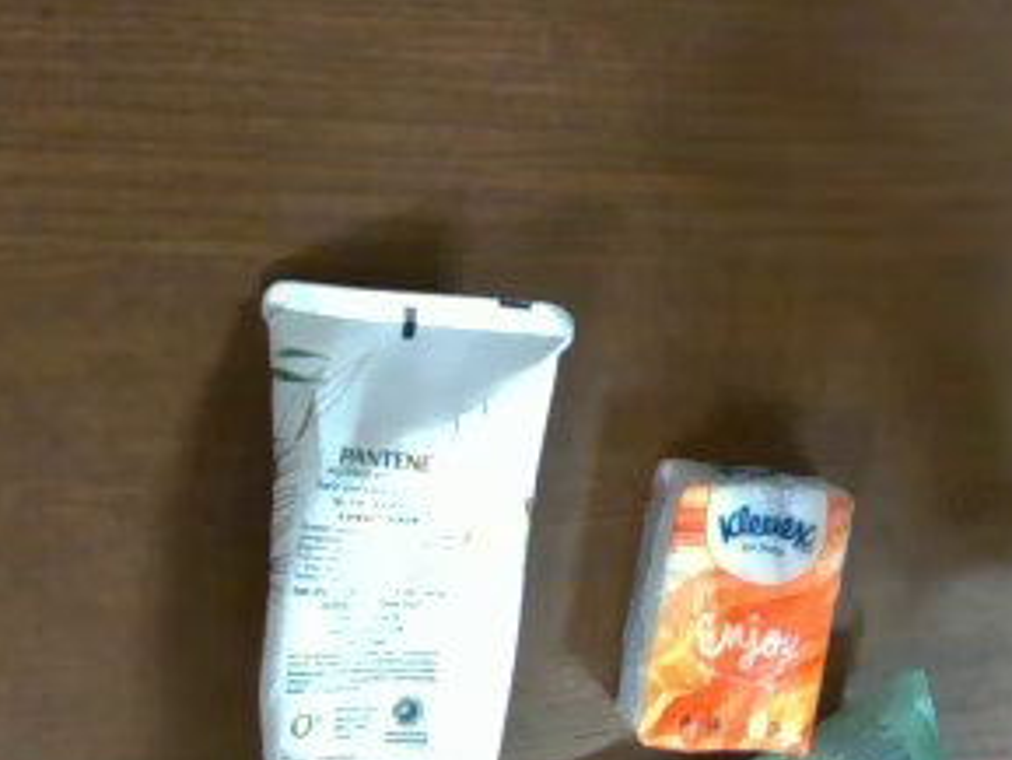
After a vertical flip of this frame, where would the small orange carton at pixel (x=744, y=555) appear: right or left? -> right
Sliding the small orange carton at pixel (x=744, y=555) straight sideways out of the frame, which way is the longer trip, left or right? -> left
